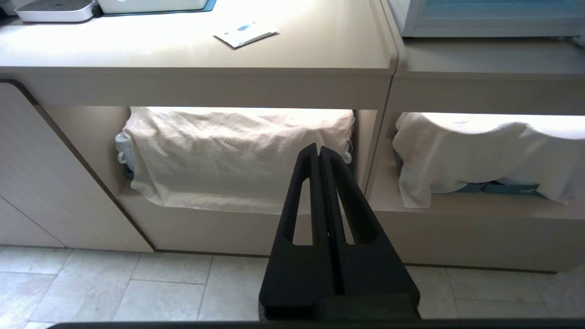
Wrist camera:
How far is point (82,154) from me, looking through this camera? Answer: 86.1 centimetres
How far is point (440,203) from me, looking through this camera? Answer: 96.3 centimetres
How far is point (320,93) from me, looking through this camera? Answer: 62.9 centimetres
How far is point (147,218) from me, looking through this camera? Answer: 110.1 centimetres
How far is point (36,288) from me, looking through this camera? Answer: 124.5 centimetres
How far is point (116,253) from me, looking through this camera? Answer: 131.7 centimetres
